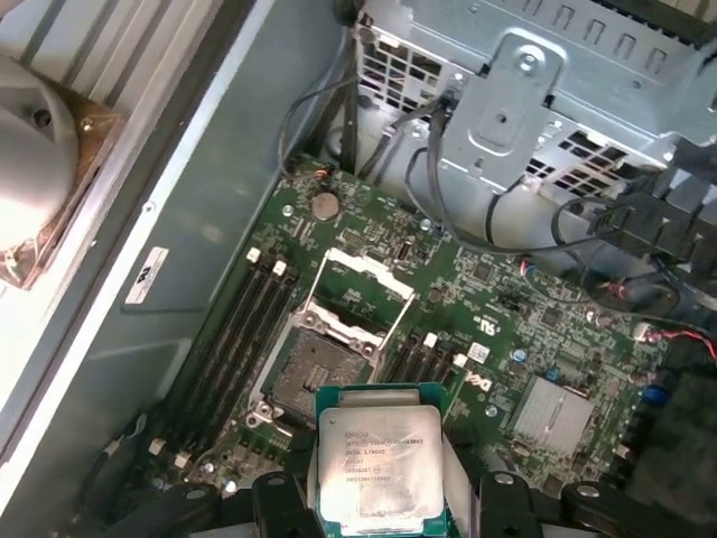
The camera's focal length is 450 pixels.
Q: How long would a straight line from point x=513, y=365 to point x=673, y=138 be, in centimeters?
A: 16.9 cm.
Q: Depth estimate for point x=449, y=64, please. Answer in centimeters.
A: 25.1 cm.
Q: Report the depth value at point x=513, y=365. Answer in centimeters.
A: 31.3 cm.
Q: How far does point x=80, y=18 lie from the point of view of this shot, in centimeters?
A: 36.7 cm.
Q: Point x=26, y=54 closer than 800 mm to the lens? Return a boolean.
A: True
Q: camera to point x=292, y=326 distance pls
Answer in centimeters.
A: 31.9 cm.
